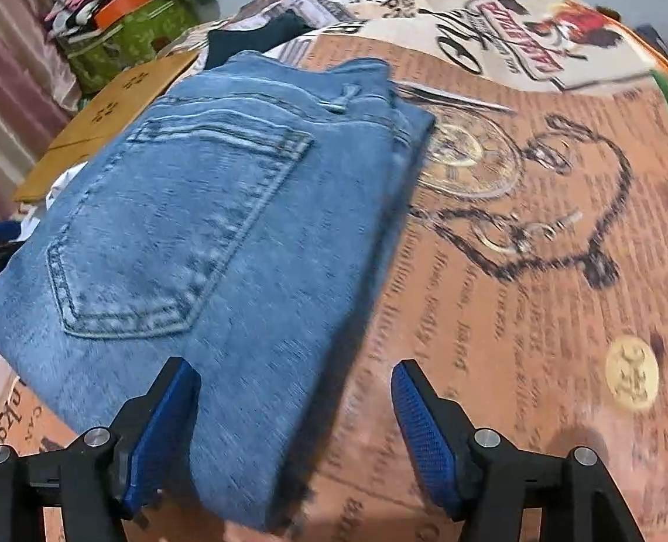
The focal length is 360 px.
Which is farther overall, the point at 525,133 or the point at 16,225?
the point at 525,133

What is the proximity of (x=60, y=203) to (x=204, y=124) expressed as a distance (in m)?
0.096

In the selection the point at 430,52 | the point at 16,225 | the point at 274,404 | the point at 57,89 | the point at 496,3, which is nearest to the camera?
the point at 274,404

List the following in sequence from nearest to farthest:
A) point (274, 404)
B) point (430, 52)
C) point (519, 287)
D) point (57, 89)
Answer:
point (274, 404) → point (519, 287) → point (430, 52) → point (57, 89)

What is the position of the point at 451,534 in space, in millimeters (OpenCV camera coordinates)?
(44, 89, 96)

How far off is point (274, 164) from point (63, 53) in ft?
6.616

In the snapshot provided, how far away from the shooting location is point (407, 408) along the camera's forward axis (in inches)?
3.86

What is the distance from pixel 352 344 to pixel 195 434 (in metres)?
0.067

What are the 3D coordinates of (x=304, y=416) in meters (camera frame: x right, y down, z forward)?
(-0.008, 0.045, 0.105)

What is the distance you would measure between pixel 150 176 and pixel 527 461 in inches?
7.54

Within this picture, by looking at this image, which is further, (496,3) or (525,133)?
(496,3)

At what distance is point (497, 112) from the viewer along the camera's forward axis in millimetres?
302

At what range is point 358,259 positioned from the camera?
14.1cm

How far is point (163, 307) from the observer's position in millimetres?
124

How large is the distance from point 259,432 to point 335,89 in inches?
8.43

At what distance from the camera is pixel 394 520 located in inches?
3.88

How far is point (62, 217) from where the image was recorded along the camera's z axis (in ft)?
0.496

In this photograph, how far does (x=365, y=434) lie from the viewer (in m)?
0.118

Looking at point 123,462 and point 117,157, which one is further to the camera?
point 117,157

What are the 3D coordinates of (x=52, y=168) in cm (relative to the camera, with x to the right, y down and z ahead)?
(-60.9, -23.4, 59.5)

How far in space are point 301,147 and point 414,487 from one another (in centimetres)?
15.8

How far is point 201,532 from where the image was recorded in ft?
0.288

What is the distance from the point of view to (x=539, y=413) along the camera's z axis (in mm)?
122
